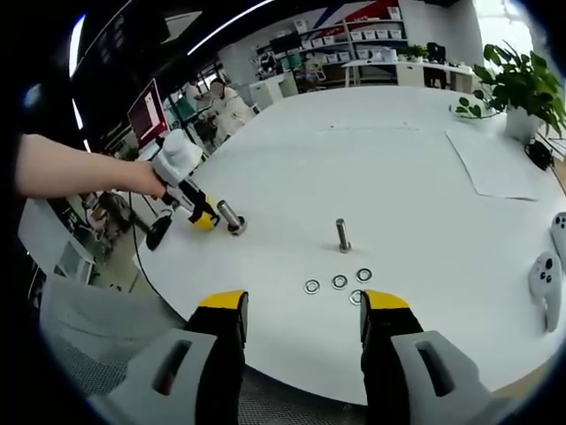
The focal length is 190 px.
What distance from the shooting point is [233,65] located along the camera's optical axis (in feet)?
13.043

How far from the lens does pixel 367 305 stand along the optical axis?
0.280ft

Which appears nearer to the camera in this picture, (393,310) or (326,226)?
(393,310)

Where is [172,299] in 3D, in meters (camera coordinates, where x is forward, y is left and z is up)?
(0.268, 0.237, -0.168)

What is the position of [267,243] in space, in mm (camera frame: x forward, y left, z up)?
(295, 47, -52)

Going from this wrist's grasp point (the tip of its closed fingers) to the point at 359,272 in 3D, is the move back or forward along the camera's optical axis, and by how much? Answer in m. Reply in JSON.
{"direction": "forward", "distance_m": 0.090}

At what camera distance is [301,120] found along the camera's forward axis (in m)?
0.635

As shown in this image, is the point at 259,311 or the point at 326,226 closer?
the point at 259,311

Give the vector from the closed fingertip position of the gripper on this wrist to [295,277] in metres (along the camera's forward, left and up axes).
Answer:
(0.113, 0.012, -0.033)

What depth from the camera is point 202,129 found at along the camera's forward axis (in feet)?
8.836

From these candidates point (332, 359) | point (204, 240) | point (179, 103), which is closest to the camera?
point (332, 359)

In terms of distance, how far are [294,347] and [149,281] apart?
37.9 cm

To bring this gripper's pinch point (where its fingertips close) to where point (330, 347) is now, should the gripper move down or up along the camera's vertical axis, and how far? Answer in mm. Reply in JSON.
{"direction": "down", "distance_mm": 96}

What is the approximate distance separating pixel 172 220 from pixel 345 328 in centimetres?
51.3

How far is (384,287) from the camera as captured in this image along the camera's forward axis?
19.3 cm

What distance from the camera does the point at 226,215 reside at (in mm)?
304

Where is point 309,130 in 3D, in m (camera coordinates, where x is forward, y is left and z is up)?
(0.546, -0.042, 0.253)

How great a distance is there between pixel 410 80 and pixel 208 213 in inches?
119.44

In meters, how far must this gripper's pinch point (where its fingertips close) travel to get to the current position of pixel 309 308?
0.100

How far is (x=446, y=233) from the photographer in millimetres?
203

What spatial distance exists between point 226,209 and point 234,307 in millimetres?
237

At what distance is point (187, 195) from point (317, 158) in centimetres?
29.2

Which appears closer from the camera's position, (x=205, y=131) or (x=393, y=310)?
(x=393, y=310)

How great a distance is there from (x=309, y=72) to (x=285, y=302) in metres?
4.973

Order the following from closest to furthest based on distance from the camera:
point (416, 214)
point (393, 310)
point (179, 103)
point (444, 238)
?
point (393, 310), point (444, 238), point (416, 214), point (179, 103)

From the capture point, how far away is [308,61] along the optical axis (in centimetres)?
355.0

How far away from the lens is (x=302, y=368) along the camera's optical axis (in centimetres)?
15.4
